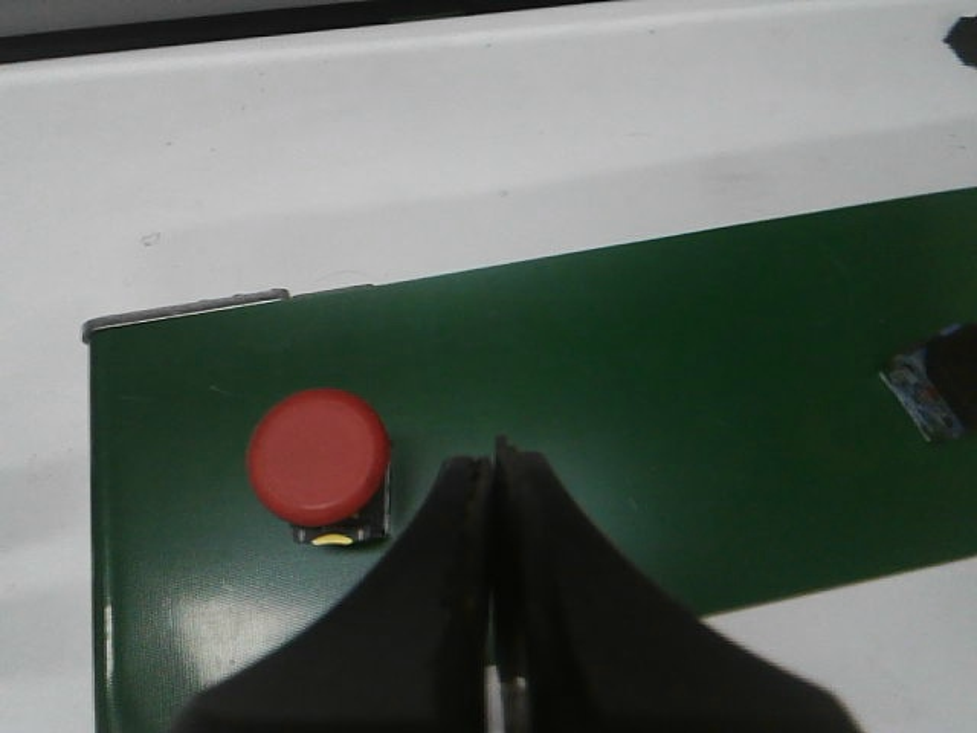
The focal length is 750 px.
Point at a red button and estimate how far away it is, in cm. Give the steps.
Position in the image: (321, 443)
Edges: (267, 507), (368, 405)
Size in pixels = √((368 − 267)² + (507 − 405)²) = 144 px
Physical size ≈ 3.9 cm
Distance from the camera = focal length × physical size / size in pixels = 750 × 3.9 / 144 = 20.3 cm
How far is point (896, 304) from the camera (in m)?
0.31
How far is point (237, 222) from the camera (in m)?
0.38
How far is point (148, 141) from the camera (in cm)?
39.5
